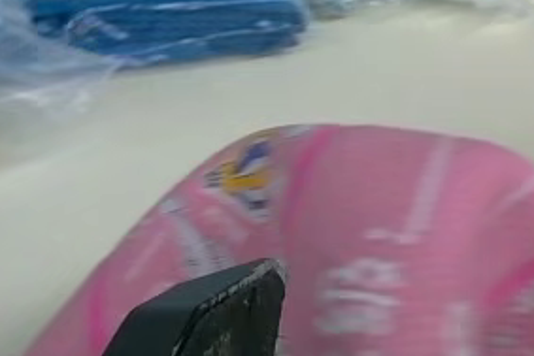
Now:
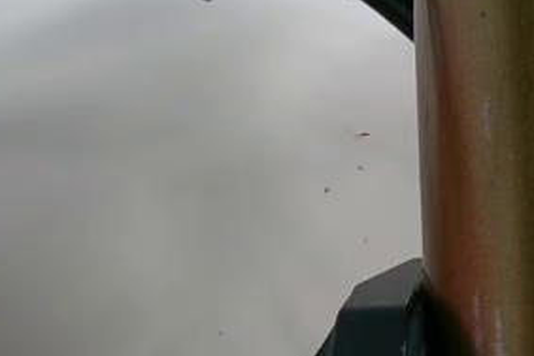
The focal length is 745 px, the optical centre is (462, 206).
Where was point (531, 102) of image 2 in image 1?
out of view
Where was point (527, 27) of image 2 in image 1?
out of view
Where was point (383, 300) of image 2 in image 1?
on the gripper
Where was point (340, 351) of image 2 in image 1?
on the gripper
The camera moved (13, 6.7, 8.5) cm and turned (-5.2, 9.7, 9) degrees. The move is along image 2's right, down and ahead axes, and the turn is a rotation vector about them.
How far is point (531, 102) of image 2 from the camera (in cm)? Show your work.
In image 1: out of view, so can't triangulate
Estimated depth: about 7.4 cm
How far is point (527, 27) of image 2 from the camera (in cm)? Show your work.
In image 1: out of view, so can't triangulate
Estimated depth: about 7.5 cm
